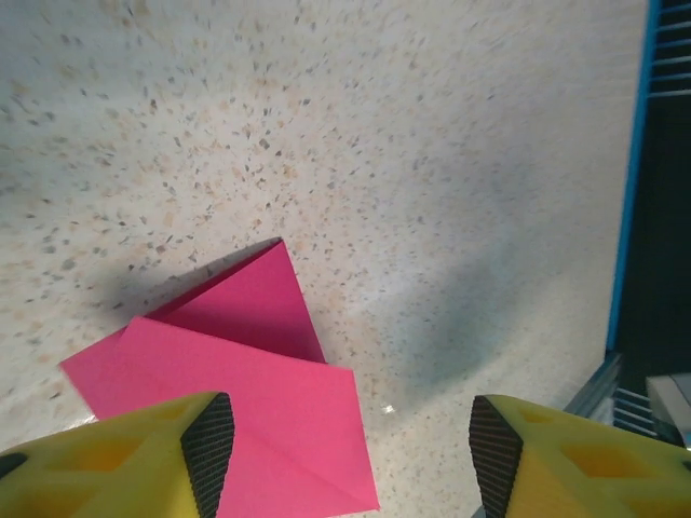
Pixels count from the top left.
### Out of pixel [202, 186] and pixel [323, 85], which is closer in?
pixel [202, 186]

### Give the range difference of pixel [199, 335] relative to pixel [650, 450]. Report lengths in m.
0.087

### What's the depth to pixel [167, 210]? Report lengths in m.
0.152

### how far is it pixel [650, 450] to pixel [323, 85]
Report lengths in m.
0.172

